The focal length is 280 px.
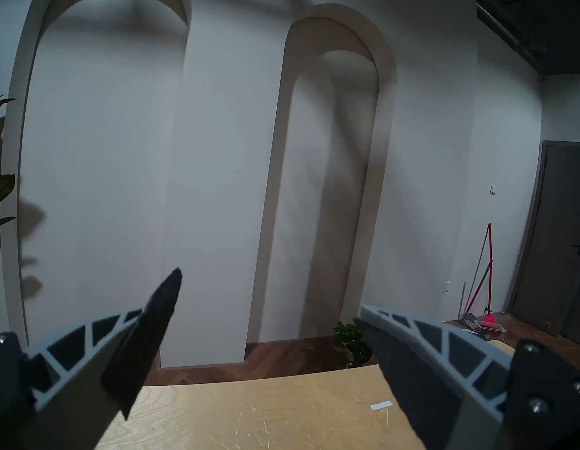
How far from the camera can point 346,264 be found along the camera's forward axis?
205.7cm

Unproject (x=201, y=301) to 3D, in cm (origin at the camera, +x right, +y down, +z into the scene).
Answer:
(-47.8, 42.1, 146.9)

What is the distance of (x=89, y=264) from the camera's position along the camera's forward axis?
1.360 m

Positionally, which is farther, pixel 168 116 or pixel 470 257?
pixel 470 257

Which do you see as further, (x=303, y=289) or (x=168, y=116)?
(x=303, y=289)

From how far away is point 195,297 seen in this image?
145.2 centimetres

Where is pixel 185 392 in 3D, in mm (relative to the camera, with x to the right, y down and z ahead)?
(-161, 264, 399)

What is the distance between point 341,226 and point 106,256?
1.503 m

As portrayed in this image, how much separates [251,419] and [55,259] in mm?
1508

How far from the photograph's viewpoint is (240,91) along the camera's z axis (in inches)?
53.56

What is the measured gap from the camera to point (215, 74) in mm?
1293

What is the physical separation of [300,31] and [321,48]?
0.551 ft

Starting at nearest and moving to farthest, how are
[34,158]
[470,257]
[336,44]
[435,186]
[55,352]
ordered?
1. [55,352]
2. [34,158]
3. [336,44]
4. [435,186]
5. [470,257]

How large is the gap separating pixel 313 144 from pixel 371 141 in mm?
457

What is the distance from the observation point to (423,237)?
2080 millimetres

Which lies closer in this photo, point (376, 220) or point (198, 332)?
point (198, 332)

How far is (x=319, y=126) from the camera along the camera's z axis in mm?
1778

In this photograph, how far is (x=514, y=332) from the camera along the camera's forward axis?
2.592 metres

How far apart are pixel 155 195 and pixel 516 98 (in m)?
3.655

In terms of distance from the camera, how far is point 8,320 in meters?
1.064

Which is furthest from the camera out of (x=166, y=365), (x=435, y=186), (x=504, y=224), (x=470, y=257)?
(x=504, y=224)

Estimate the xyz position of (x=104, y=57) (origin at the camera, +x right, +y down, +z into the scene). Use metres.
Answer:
(-0.939, -0.867, 1.215)

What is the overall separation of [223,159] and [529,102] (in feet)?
11.970
